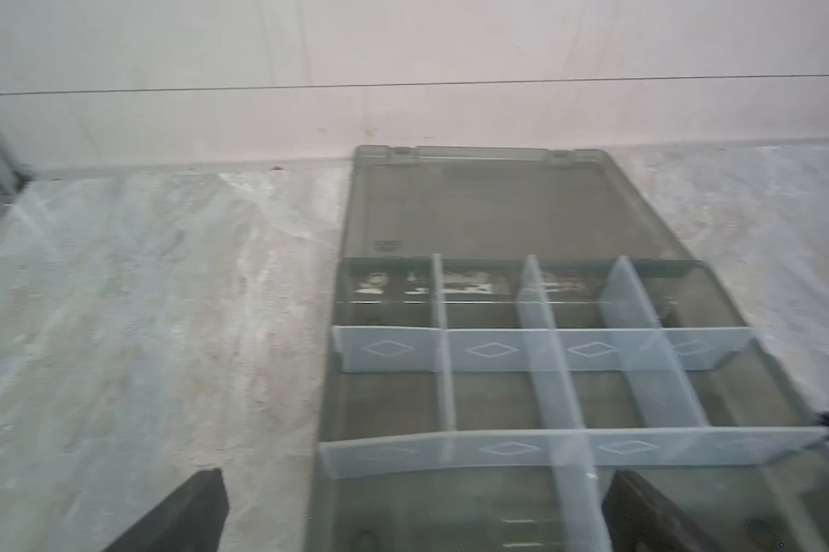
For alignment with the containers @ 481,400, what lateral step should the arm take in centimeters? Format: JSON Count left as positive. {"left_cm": -5.1}
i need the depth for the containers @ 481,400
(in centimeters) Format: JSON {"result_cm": 29.4}
